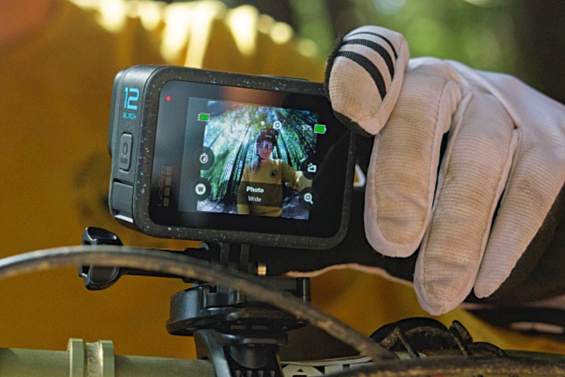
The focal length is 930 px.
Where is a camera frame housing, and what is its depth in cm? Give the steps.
Pixel: (142, 151)
Edge pixels: (109, 128), (350, 202)
Apparent size = √((350 − 109)² + (202 − 128)²) = 252 px
Actual size ≈ 7.6 cm
Depth = focal length × actual size / apparent size = 930 × 7.6 / 252 = 28.0 cm
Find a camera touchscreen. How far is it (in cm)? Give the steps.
Pixel: (243, 159)
Edge pixels: (155, 147), (343, 175)
Apparent size = √((343 − 155)² + (175 − 147)²) = 190 px
Actual size ≈ 5.8 cm
Depth = focal length × actual size / apparent size = 930 × 5.8 / 190 = 28.4 cm
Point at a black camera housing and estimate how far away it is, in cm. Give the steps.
Pixel: (182, 136)
Edge pixels: (109, 133), (352, 182)
Apparent size = √((352 − 109)² + (182 − 133)²) = 248 px
Actual size ≈ 7.5 cm
Depth = focal length × actual size / apparent size = 930 × 7.5 / 248 = 28.1 cm
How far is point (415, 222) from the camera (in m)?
0.29
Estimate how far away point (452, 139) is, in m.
0.30
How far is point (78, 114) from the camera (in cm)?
39.0
